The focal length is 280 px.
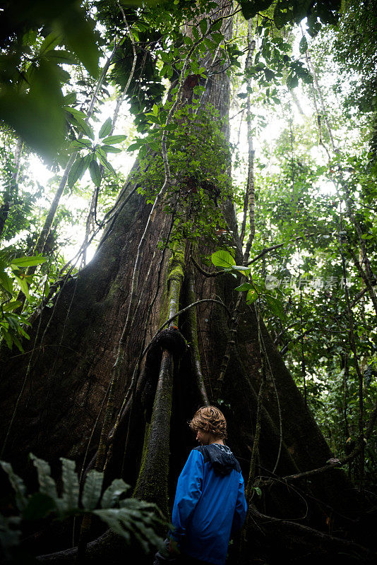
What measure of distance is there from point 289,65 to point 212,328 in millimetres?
2641

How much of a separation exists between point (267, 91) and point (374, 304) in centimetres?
246

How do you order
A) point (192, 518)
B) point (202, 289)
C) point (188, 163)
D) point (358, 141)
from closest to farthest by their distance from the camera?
point (192, 518), point (188, 163), point (202, 289), point (358, 141)

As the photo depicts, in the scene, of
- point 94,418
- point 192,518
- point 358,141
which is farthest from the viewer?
point 358,141

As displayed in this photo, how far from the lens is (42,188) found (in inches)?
274

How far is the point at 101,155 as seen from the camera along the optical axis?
1.26m

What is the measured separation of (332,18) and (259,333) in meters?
2.04

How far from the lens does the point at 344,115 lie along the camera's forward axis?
20.5 ft

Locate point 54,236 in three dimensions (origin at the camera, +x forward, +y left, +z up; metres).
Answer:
(3.14, 1.52, 0.52)

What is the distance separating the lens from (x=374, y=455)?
336cm

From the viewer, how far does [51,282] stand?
122 inches

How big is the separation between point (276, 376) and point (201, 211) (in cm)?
196

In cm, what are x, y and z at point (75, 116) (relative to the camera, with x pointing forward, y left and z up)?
(83, 34, 50)

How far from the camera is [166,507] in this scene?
1498 mm

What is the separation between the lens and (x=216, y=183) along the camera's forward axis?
3090mm

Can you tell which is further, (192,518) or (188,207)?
(188,207)

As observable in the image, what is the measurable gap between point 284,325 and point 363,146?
19.1 ft

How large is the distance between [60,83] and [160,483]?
5.94 feet

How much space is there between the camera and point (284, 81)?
7.80m

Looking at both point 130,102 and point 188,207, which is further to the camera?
point 130,102

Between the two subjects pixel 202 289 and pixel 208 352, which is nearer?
pixel 208 352

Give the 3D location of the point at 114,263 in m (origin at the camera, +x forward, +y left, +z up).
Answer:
(3.54, 0.94, 0.24)

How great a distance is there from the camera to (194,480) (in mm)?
1582
